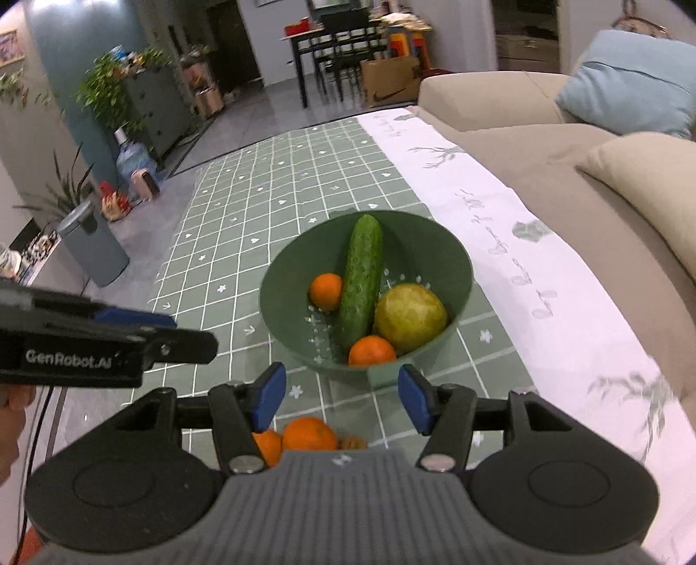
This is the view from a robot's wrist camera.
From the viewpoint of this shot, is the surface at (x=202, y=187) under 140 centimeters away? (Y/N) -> Y
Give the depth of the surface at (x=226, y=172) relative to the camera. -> approximately 76.5 centimeters
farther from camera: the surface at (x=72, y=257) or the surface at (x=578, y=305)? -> the surface at (x=72, y=257)
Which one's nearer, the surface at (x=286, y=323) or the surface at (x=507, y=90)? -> the surface at (x=286, y=323)
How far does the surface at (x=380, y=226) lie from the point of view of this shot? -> approximately 34.3 centimeters
